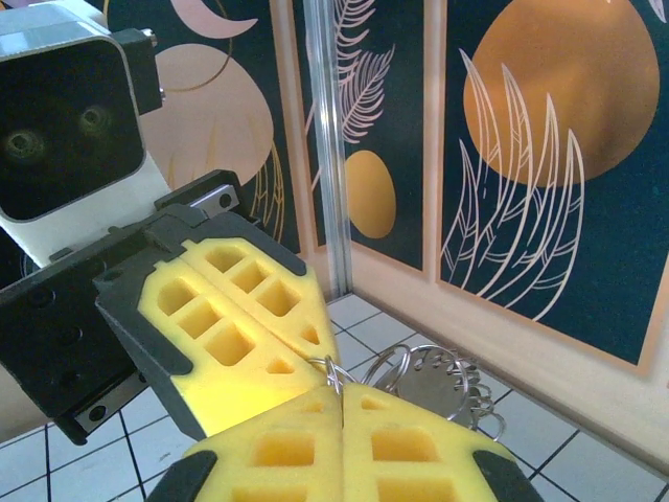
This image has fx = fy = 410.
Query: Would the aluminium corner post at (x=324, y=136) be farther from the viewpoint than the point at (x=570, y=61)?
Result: yes
